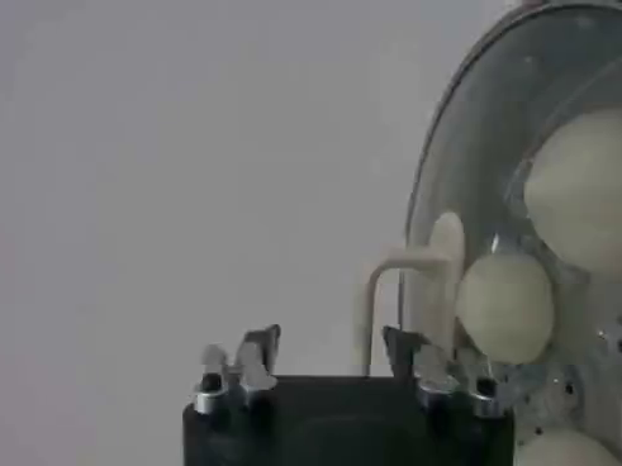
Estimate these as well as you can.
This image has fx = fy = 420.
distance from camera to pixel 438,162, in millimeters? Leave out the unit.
288
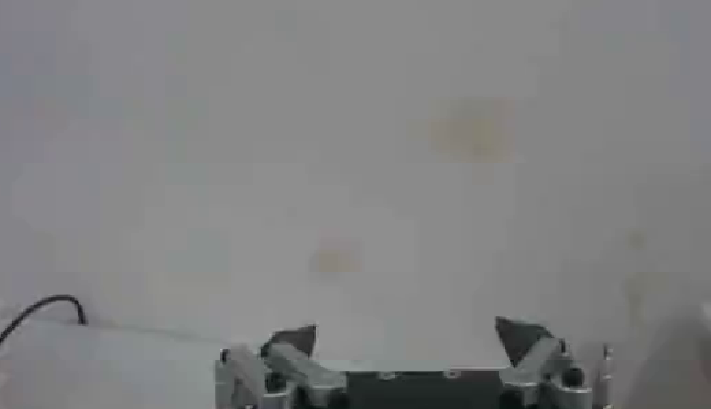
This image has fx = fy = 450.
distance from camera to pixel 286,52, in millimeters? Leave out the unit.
503
